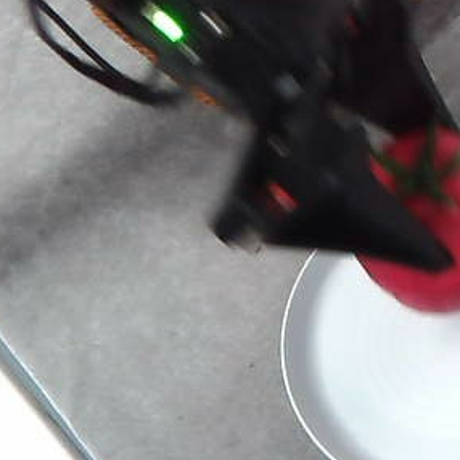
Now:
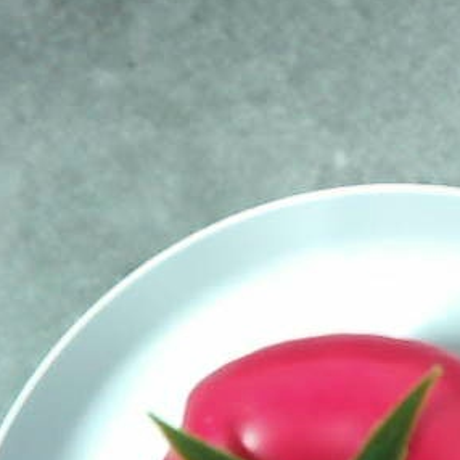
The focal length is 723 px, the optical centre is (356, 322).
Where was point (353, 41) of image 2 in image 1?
hidden
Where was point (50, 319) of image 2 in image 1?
[299, 259]
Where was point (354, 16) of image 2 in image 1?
hidden
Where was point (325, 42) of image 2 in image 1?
hidden
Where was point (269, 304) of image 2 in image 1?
hidden
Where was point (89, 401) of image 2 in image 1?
[325, 276]
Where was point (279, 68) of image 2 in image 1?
hidden
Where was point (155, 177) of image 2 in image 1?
hidden
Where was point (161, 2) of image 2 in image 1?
hidden
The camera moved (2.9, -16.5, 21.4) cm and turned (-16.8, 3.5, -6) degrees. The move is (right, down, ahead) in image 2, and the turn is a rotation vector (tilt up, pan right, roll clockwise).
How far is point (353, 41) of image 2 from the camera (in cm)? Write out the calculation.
Match in image 1: hidden, so can't triangulate
Depth by eye ≈ 18.4 cm
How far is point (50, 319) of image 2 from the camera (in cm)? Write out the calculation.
Match in image 1: (299, 259)
Lens distortion: small
With the camera's turn undone = (299, 259) rotated by (16.8, -3.5, 6) degrees = (267, 23)
Shift in y = 23 − 319 = -296 px
Pixels from centre = 23 − 322 = -299 px
Depth = (focal length × move down − pixels from centre × move ahead) / shift = (723 × (-16.5) − (-299) × 21.4) / (-296) = (-11929.5 − (-6398.6)) / (-296) = -5530.9 / (-296) = 18.7 cm
